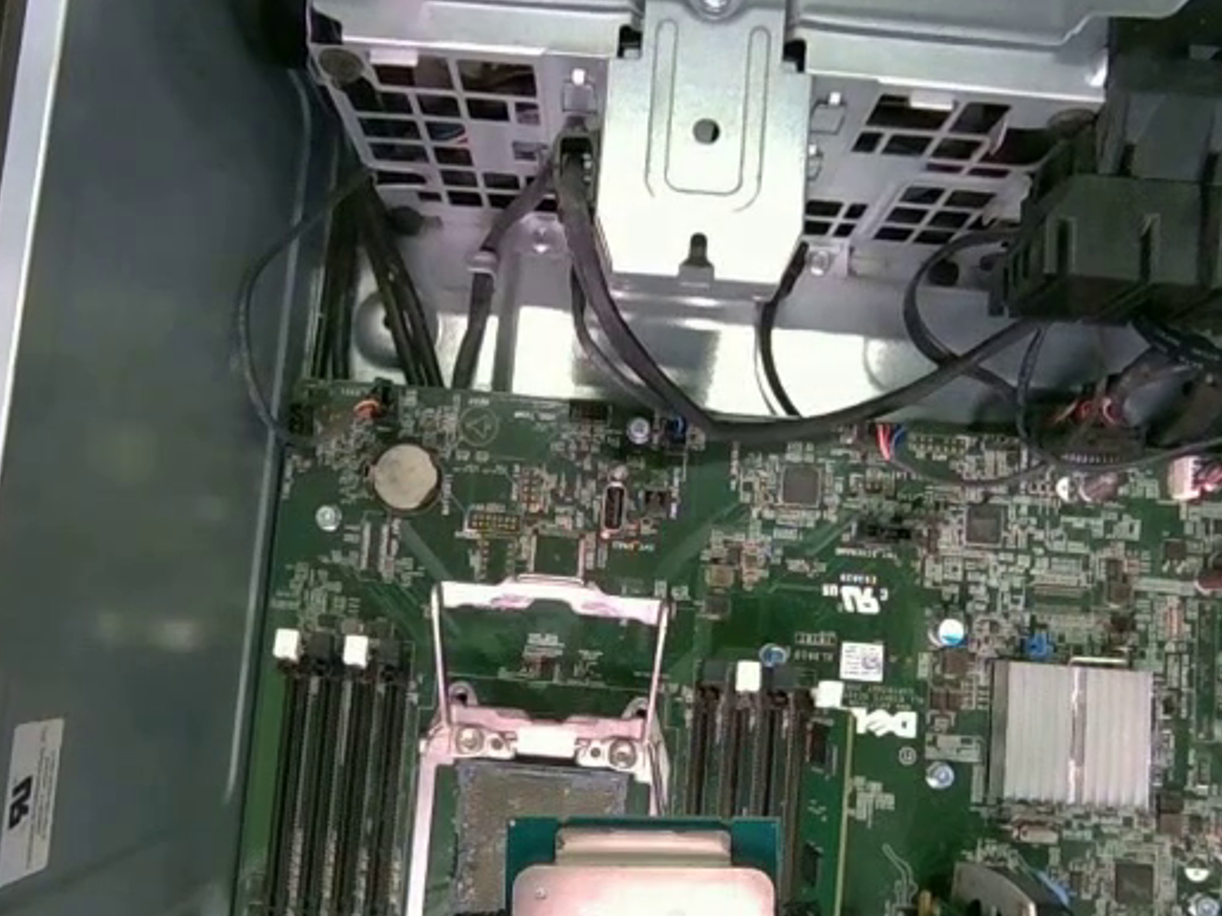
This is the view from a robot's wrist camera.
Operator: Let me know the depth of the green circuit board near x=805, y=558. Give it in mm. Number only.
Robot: 293
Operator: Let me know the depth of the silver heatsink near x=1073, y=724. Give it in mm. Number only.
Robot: 278
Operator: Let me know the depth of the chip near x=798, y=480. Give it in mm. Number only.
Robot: 295
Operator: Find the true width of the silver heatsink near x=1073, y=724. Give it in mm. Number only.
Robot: 47
